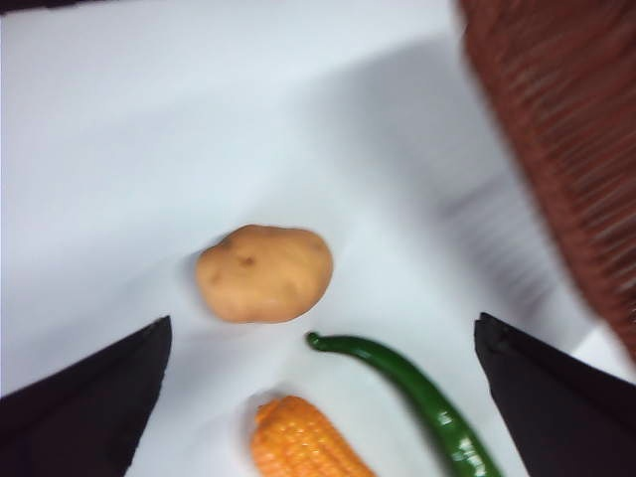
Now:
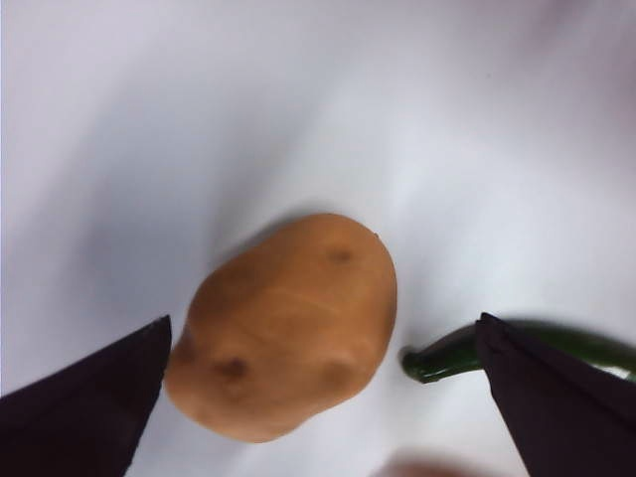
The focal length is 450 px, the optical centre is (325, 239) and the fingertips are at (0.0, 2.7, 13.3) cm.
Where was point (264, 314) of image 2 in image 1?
[274, 244]
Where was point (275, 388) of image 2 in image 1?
[262, 279]
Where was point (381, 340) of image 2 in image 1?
[316, 293]
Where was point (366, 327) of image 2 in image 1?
[314, 279]
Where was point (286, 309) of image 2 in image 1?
[284, 248]
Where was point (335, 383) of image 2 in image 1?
[288, 296]
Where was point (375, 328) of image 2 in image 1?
[317, 283]
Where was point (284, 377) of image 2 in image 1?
[269, 276]
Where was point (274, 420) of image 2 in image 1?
[252, 296]
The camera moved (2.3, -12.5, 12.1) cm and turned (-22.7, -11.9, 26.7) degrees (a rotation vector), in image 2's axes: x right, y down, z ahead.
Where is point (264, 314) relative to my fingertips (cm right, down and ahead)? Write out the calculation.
Match in image 1: (274, 244)
Lens distortion: small
Without the rotation = (274, 244) rotated by (22.7, 11.9, -26.7) degrees = (330, 65)
Parallax in y = 65 - 314 = -249 px
Pixels from centre = 65 - 239 = -174 px
Depth = (focal length * move down - pixels from centre * move ahead) / parallax = (450 * (-12.5) - (-174) * 12.1) / (-249) = (-5625 - (-2105.4)) / (-249) = -3519.6 / (-249) = 14.1 cm
Right of the camera = (x - centre x) * depth / focal length = (264 - 325) * 14.1 / 450 = -1.9 cm
Down from the camera = (y - centre y) * depth / focal length = (314 - 239) * 14.1 / 450 = 2.4 cm
Offset = (right, down, depth) - fingertips = (-1.9, 2.4, 14.1) - (0.0, 2.7, 13.3) = (-1.9, -0.3, 0.8) cm
Would the fingertips close on that exact spot? maybe
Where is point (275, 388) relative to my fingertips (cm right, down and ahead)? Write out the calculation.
Match in image 1: (262, 279)
Lens distortion: small
Without the rotation = (262, 279) rotated by (22.7, 11.9, -26.7) degrees = (336, 106)
Parallax in y = 106 - 388 = -282 px
Pixels from centre = 106 - 239 = -133 px
Depth = (focal length * move down - pixels from centre * move ahead) / parallax = (450 * (-12.5) - (-133) * 12.1) / (-282) = (-5625 - (-1609.3)) / (-282) = -4015.7 / (-282) = 14.2 cm
Right of the camera = (x - centre x) * depth / focal length = (275 - 325) * 14.2 / 450 = -1.6 cm
Down from the camera = (y - centre y) * depth / focal length = (388 - 239) * 14.2 / 450 = 4.7 cm
Offset = (right, down, depth) - fingertips = (-1.6, 4.7, 14.2) - (0.0, 2.7, 13.3) = (-1.6, 2.0, 0.9) cm
Would the fingertips close on that exact spot? no
